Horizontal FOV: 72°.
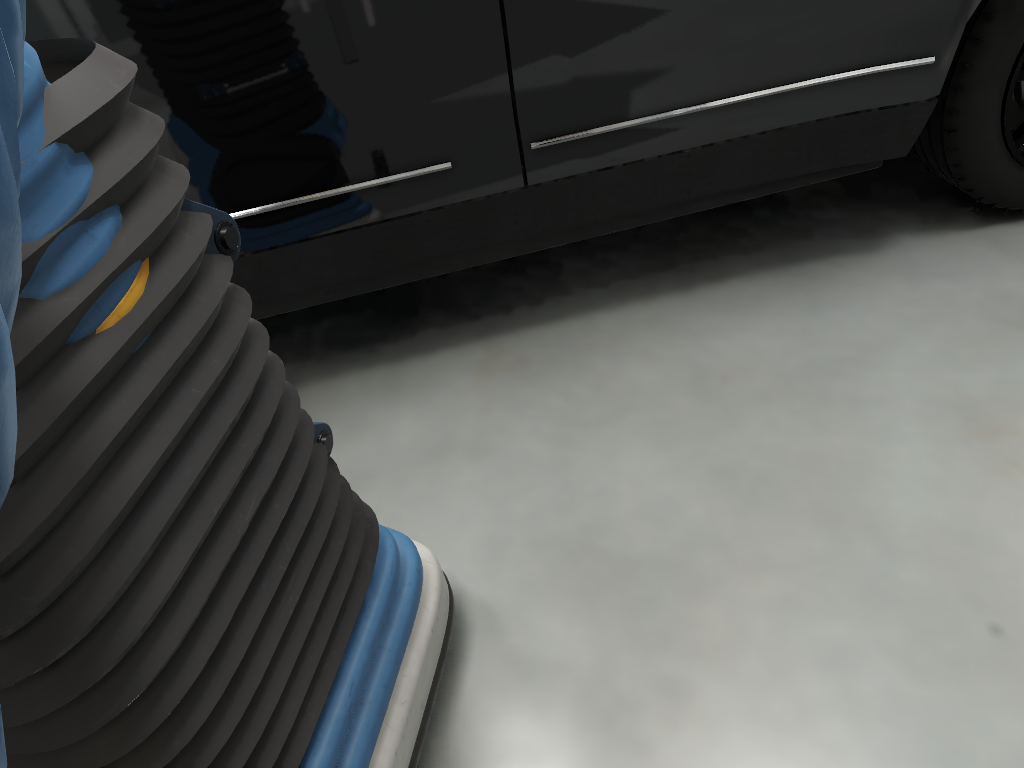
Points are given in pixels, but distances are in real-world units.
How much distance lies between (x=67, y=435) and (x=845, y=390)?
134.7 cm

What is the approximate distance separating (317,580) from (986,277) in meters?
1.601

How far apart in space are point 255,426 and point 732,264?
1.406 meters

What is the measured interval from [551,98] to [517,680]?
1.024 metres

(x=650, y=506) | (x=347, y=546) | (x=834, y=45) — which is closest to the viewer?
(x=347, y=546)

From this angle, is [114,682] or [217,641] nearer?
[114,682]

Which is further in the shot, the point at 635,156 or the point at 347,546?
the point at 635,156

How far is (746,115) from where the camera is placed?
1.422 meters

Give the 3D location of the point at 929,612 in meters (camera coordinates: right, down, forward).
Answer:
(0.628, 0.344, 1.060)

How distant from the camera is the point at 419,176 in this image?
4.477 ft

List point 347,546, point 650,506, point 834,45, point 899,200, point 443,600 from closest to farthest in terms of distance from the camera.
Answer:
point 347,546
point 443,600
point 650,506
point 834,45
point 899,200

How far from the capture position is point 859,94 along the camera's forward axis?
1.435 meters

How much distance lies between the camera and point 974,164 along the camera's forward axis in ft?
5.269

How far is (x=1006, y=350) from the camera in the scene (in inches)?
56.43

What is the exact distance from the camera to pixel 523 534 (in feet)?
4.170

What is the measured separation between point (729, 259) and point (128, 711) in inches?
63.66

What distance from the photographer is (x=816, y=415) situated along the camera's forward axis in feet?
4.523

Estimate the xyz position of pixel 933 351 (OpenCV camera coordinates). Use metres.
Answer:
(0.874, -0.067, 1.461)

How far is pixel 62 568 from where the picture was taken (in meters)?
0.486

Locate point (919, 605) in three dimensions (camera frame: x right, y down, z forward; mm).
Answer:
(619, 337, 1070)

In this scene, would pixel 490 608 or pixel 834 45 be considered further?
pixel 834 45

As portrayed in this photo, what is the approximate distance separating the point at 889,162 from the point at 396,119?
59.92 inches

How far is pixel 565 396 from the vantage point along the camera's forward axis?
1520mm
